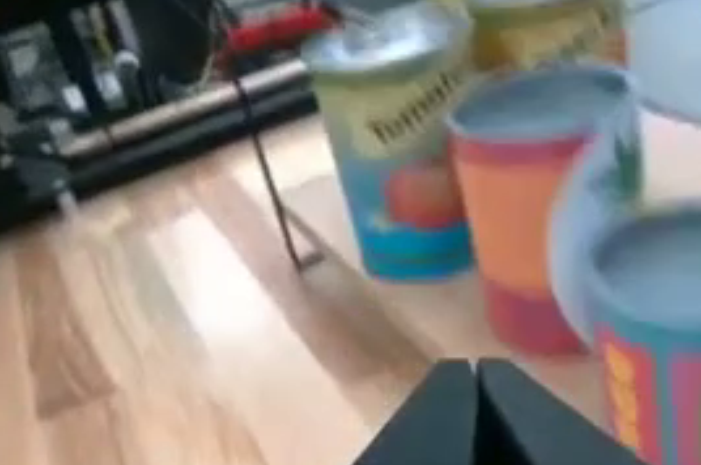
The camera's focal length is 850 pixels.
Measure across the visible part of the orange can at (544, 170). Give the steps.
True span ≈ 10.1 cm
Edges: (544, 69), (544, 353)
Span in the image = 353 − 69 = 284 px
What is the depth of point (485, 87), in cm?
30.3
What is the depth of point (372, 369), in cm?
39.0
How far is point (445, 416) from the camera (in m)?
0.087
